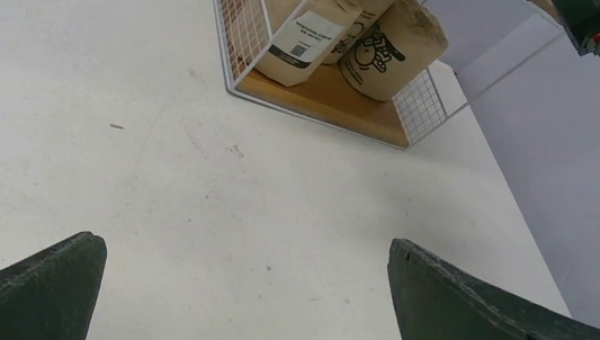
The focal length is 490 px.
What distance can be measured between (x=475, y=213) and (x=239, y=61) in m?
0.433

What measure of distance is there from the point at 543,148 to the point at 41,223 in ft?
2.776

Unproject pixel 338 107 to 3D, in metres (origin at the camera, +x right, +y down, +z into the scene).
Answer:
(0.048, -0.080, 0.641)

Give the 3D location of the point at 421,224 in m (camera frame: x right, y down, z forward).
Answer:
(0.157, 0.071, 0.644)

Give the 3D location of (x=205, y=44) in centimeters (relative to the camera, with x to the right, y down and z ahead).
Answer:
(-10.9, -14.4, 56.0)

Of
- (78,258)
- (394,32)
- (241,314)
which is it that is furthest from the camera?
(394,32)

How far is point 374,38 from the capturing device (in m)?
0.655

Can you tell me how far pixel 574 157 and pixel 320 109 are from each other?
507 millimetres

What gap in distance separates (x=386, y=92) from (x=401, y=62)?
0.188 ft

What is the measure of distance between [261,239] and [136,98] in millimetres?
177

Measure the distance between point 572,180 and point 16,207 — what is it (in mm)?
848

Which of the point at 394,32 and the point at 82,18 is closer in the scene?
the point at 82,18

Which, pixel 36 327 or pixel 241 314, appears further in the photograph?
pixel 241 314

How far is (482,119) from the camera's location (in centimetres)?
100.8

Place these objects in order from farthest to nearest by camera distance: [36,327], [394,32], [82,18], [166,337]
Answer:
[394,32], [82,18], [166,337], [36,327]

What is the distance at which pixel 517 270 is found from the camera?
74.1cm

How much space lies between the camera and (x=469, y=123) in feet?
3.050

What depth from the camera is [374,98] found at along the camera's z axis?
708 millimetres

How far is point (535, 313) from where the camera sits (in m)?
0.090

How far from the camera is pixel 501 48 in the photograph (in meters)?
1.003

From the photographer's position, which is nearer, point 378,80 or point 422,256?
point 422,256

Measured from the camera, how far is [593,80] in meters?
0.862

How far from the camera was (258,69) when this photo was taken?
56.2 cm
